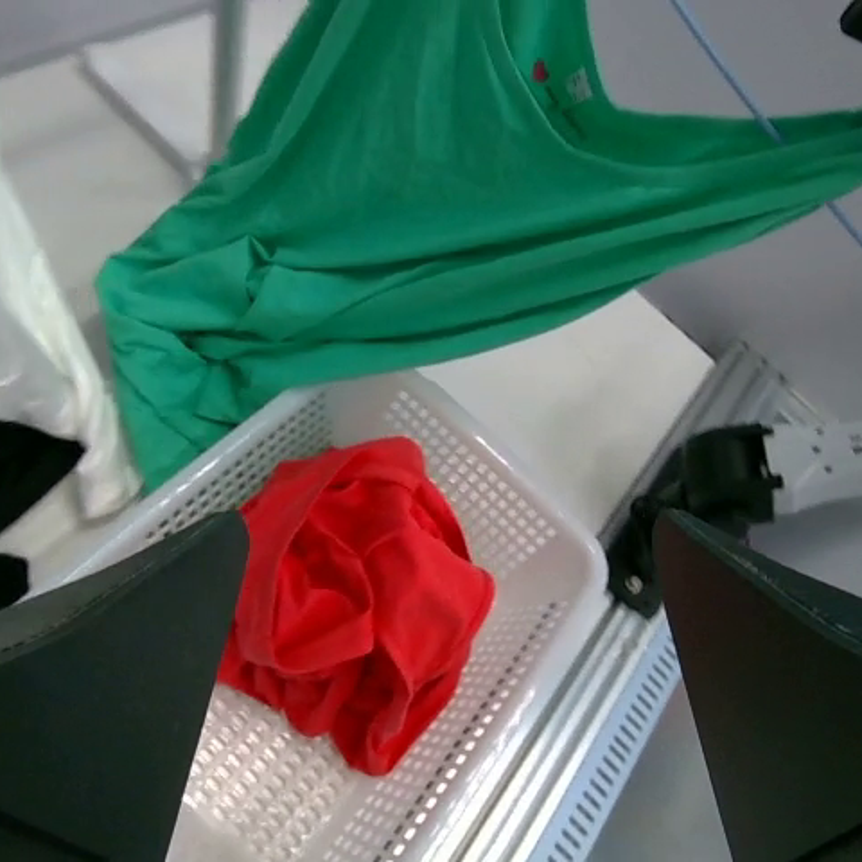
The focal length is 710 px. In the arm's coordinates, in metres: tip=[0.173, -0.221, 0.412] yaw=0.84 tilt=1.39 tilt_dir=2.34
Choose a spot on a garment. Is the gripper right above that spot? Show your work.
Garment: pixel (365, 600)
Going straight down, the gripper lands at: (255, 729)
Gap right in the image ≈ 0.044 m
Gap up in the image ≈ 0.061 m
Image right, in the arm's axes = (cos(yaw), sin(yaw)) = (cos(0.84), sin(0.84)) = (0.667, 0.745)
Image up, in the arm's axes = (-sin(yaw), cos(yaw)) = (-0.745, 0.667)
Move = gap right × image right + gap up × image up = 0.044 × (0.667, 0.745) + 0.061 × (-0.745, 0.667) = (-0.016, 0.073) m
Goal = tip + move = (0.173, -0.221) + (-0.016, 0.073) = (0.157, -0.148) m
Distance to move = √((-0.016)² + 0.073²) = 0.075 m
Lined up (within 0.02 m)? 0.075 ≥ 0.02, so no
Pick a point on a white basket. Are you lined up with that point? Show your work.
White basket: pixel (273, 791)
Going straight down, the gripper lands at: (255, 729)
Gap right in the image ≈ 0.016 m
Gap up in the image ≈ -0.038 m
Image right, in the arm's axes = (cos(yaw), sin(yaw)) = (cos(0.84), sin(0.84)) = (0.667, 0.745)
Image up, in the arm's axes = (-sin(yaw), cos(yaw)) = (-0.745, 0.667)
Move = gap right × image right + gap up × image up = 0.016 × (0.667, 0.745) + (-0.038) × (-0.745, 0.667) = (0.039, -0.013) m
Goal = tip + move = (0.173, -0.221) + (0.039, -0.013) = (0.212, -0.234) m
Distance to move = √(0.039² + (-0.013)²) = 0.041 m
Lined up (within 0.02 m)? 0.041 ≥ 0.02, so no
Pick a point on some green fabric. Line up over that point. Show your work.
Green fabric: pixel (412, 205)
Going straight down, the gripper lands at: (255, 729)
Gap right in the image ≈ 0.039 m
Gap up in the image ≈ 0.292 m
Image right, in the arm's axes = (cos(yaw), sin(yaw)) = (cos(0.84), sin(0.84)) = (0.667, 0.745)
Image up, in the arm's axes = (-sin(yaw), cos(yaw)) = (-0.745, 0.667)
Move = gap right × image right + gap up × image up = 0.039 × (0.667, 0.745) + 0.292 × (-0.745, 0.667) = (-0.192, 0.224) m
Goal = tip + move = (0.173, -0.221) + (-0.192, 0.224) = (-0.019, 0.003) m
Distance to move = √((-0.192)² + 0.224²) = 0.295 m
Lined up before moving (within 0.02 m)? 0.295 ≥ 0.02, so no
